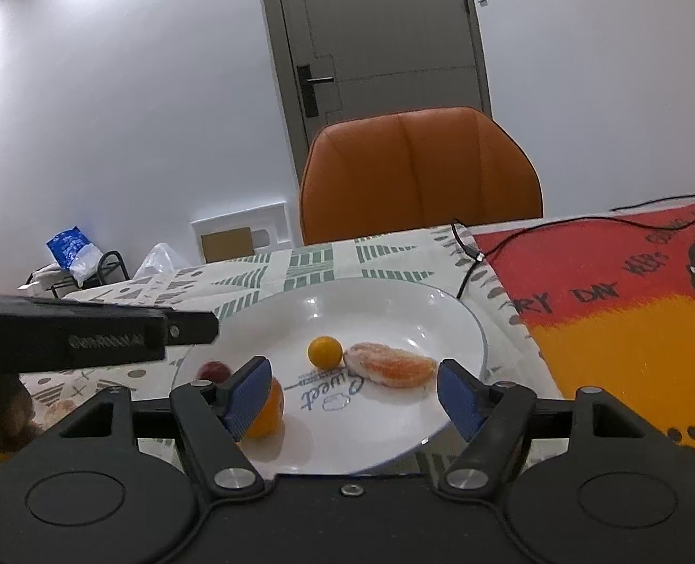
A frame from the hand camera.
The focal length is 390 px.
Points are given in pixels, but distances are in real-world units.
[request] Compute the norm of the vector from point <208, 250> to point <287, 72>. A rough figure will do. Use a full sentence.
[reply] Measured point to point, point <208, 250> and point <287, 72> are 0.9 meters apart.
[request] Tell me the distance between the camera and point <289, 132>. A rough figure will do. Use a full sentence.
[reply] Looking through the camera, point <289, 132> is about 1.6 meters away.
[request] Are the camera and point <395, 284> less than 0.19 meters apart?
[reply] no
